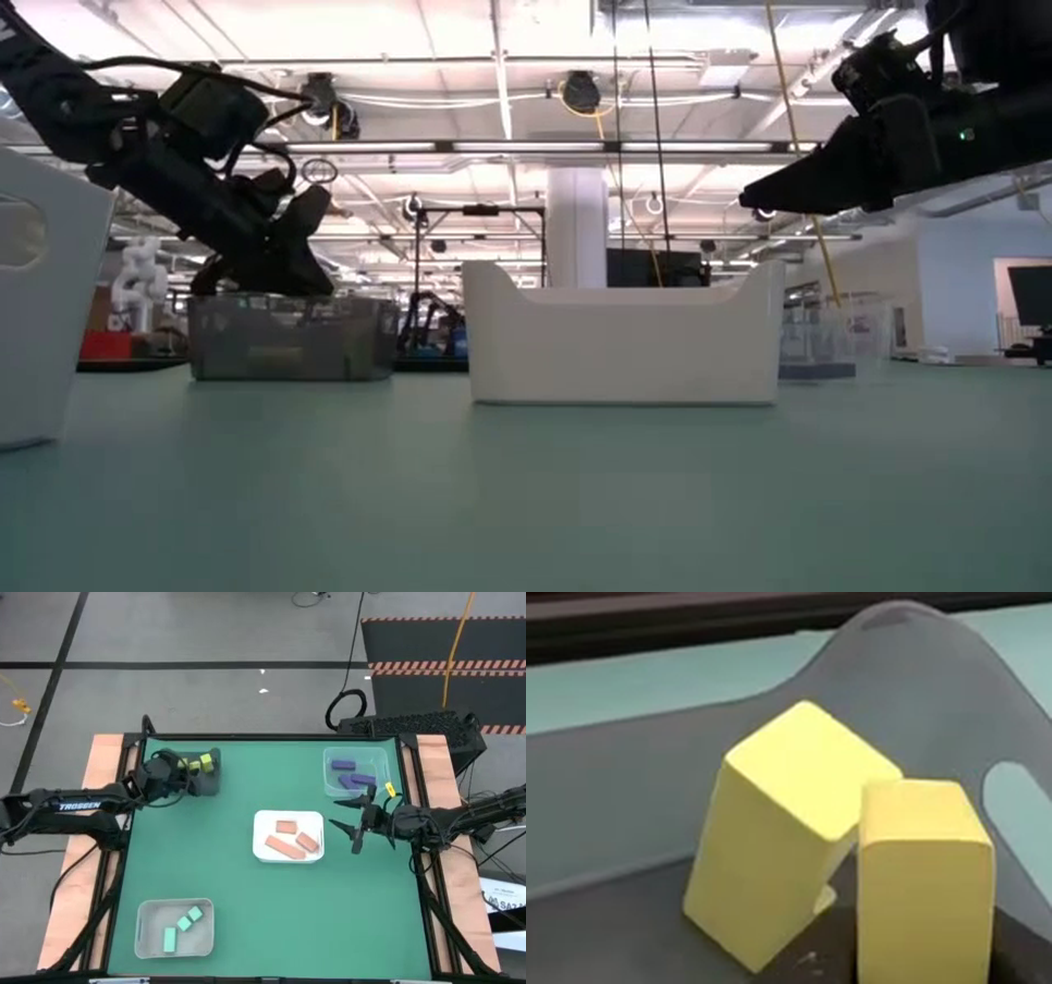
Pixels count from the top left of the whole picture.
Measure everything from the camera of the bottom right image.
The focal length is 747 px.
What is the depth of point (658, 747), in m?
0.193
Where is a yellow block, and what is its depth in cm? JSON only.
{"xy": [919, 927], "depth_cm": 8.8}
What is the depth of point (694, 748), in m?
0.200
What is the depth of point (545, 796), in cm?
17.9
